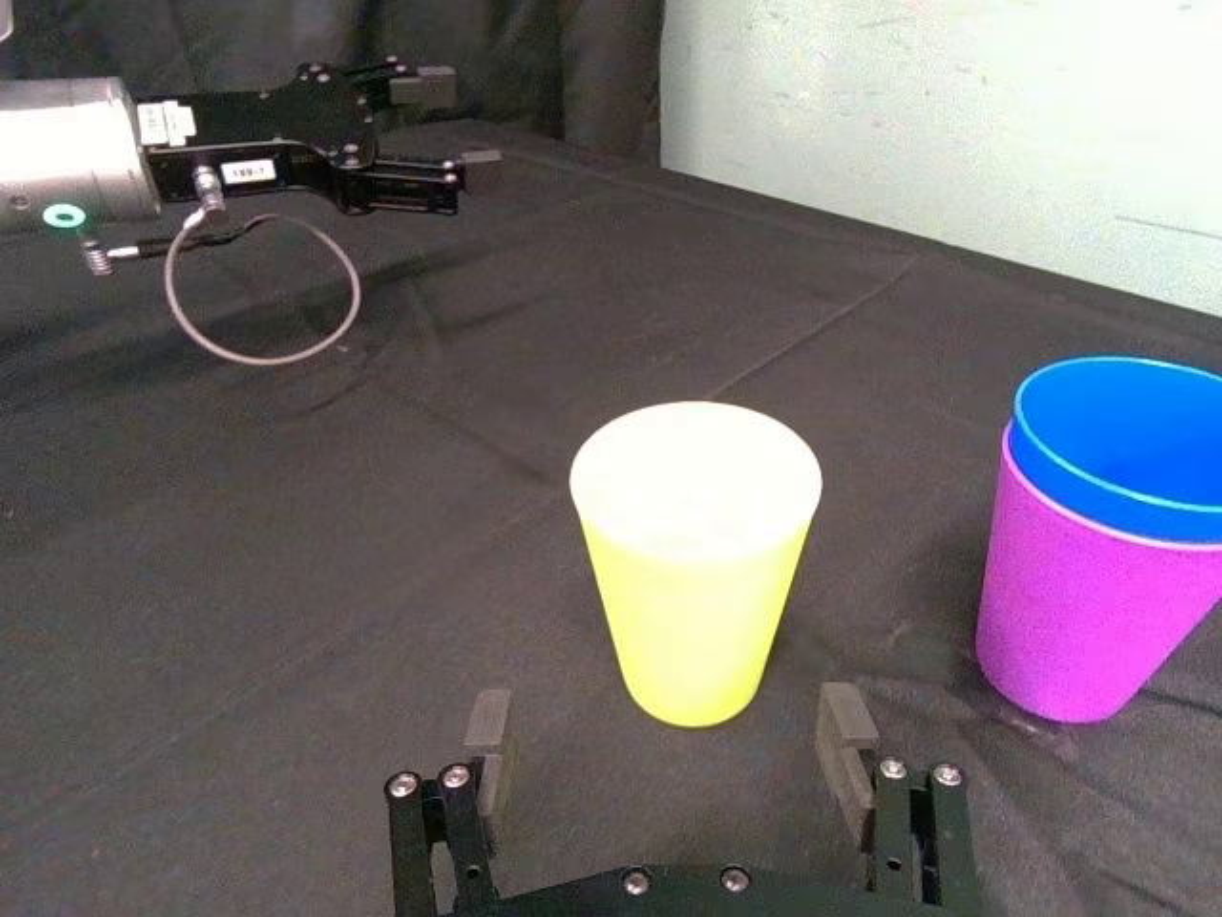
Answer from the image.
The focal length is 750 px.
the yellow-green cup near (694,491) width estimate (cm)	5.6
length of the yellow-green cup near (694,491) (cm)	9.2
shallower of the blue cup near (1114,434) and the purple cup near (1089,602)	purple cup
